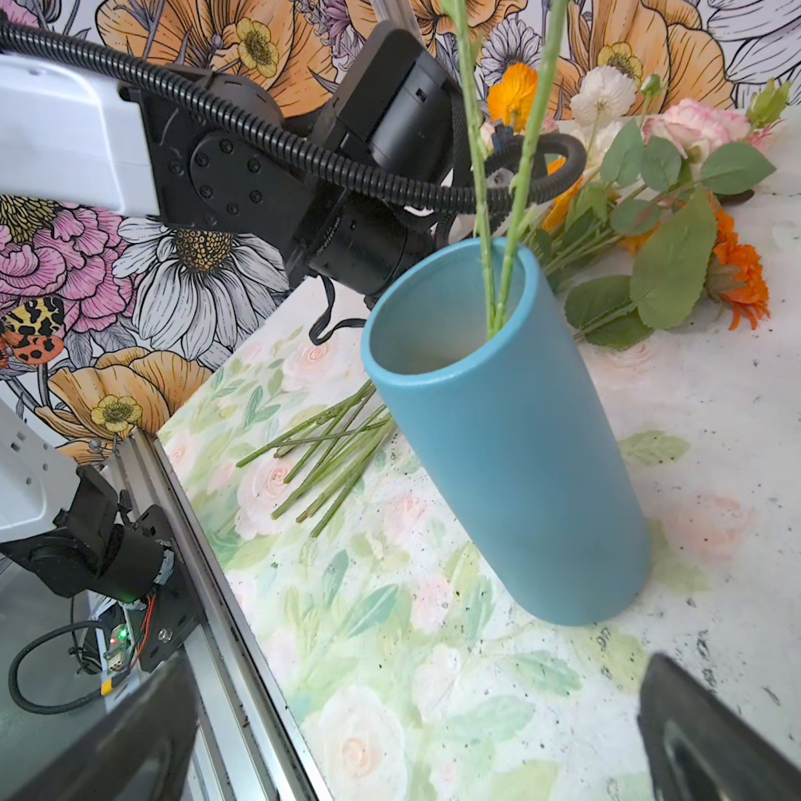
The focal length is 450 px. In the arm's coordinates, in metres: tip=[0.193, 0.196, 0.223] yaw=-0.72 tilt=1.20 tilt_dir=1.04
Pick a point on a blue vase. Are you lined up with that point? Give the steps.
Blue vase: pixel (510, 444)
Going straight down, the gripper lands at: (588, 765)
Error right in the image: about 0.021 m, ignoring height (the point only appears left of the landing spot because of the viewpoint)
Error up in the image: about 0.075 m
Image right, in the arm's axes = (cos(yaw), sin(yaw)) = (cos(-0.72), sin(-0.72)) = (0.752, -0.659)
Image up, in the arm's axes = (-sin(yaw), cos(yaw)) = (0.659, 0.752)
Move = error right * image right + error up * image up = 0.021 * (0.752, -0.659) + 0.075 * (0.659, 0.752) = (0.065, 0.043) m
Goal = tip + move = (0.193, 0.196) + (0.065, 0.043) = (0.258, 0.239) m
Distance to move = sqrt(0.065^2 + 0.043^2) = 0.078 m
Lined up (within 0.02 m)? 0.078 >= 0.02, so no
